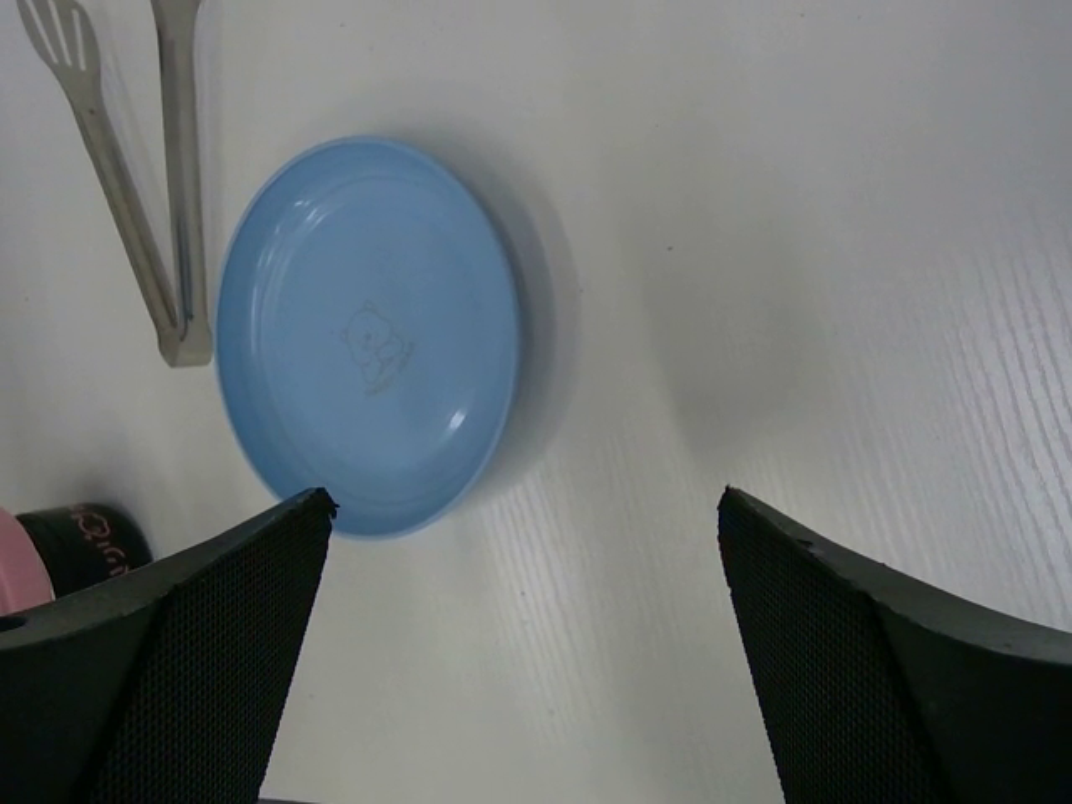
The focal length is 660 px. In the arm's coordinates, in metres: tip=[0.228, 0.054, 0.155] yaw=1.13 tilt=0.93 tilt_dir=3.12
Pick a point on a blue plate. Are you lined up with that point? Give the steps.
Blue plate: at (371, 327)
Where the gripper would land, going straight down: (688, 440)
Gap right in the picture ≈ -0.168 m
Gap up in the picture ≈ 0.051 m
Picture right, in the arm's axes = (cos(yaw), sin(yaw)) = (cos(1.13), sin(1.13)) = (0.427, 0.904)
Picture up, in the arm's axes = (-sin(yaw), cos(yaw)) = (-0.904, 0.427)
Move = gap right × picture right + gap up × picture up = -0.168 × (0.427, 0.904) + 0.051 × (-0.904, 0.427) = (-0.118, -0.130) m
Target = tip + move = (0.228, 0.054) + (-0.118, -0.130) = (0.110, -0.076) m
Distance to move = √((-0.118)² + (-0.130)²) = 0.176 m
Lined up (within 0.02 m)? 0.176 ≥ 0.02, so no
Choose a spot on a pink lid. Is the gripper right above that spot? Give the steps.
Pink lid: at (24, 577)
Where the gripper would land, going straight down: (688, 440)
Gap right in the picture ≈ -0.386 m
Gap up in the picture ≈ -0.099 m
Picture right, in the arm's axes = (cos(yaw), sin(yaw)) = (cos(1.13), sin(1.13)) = (0.427, 0.904)
Picture up, in the arm's axes = (-sin(yaw), cos(yaw)) = (-0.904, 0.427)
Move = gap right × picture right + gap up × picture up = -0.386 × (0.427, 0.904) + (-0.099) × (-0.904, 0.427) = (-0.075, -0.391) m
Target = tip + move = (0.228, 0.054) + (-0.075, -0.391) = (0.153, -0.337) m
Distance to move = √((-0.075)² + (-0.391)²) = 0.398 m
Lined up (within 0.02 m)? 0.398 ≥ 0.02, so no
